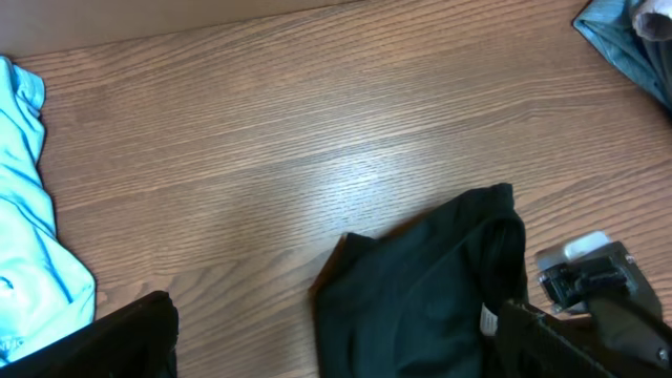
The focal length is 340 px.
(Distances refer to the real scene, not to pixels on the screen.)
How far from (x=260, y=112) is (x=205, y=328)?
0.228 meters

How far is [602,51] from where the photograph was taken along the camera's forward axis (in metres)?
0.401

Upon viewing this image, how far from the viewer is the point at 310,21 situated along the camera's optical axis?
14.98 inches

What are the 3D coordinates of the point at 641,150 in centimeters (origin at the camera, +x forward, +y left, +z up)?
(39.4, -35.5, 4.6)

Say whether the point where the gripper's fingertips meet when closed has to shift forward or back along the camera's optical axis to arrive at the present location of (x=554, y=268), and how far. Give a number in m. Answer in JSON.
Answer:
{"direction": "forward", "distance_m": 0.102}

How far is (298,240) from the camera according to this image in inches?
13.97

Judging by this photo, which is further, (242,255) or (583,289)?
(242,255)

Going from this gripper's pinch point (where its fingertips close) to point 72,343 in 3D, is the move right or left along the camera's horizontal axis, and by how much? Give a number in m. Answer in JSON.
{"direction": "left", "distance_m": 0.049}

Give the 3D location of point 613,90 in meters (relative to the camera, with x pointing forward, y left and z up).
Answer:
(0.399, -0.327, 0.117)

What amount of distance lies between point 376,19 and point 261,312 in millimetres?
343

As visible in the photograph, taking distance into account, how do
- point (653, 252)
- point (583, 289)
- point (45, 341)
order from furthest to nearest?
point (653, 252) > point (45, 341) > point (583, 289)

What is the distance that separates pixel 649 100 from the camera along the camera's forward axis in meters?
0.402

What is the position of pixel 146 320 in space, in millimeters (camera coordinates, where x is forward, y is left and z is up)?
(82, 46, -32)

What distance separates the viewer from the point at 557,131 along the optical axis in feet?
1.276

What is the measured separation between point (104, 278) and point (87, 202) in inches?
3.12

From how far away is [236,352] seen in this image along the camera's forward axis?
0.338 metres

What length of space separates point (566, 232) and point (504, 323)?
1.161ft

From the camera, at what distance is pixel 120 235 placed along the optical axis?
342mm

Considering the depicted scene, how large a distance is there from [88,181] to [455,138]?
390mm

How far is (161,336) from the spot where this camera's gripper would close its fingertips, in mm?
46

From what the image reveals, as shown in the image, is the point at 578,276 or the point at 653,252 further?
the point at 653,252

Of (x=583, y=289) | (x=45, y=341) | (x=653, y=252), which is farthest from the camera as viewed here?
(x=653, y=252)

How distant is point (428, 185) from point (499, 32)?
0.666ft

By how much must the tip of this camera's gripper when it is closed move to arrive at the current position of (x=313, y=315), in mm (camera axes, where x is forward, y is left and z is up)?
(253, 24, -95)

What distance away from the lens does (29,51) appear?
34.4cm

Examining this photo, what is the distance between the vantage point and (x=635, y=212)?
38.6cm
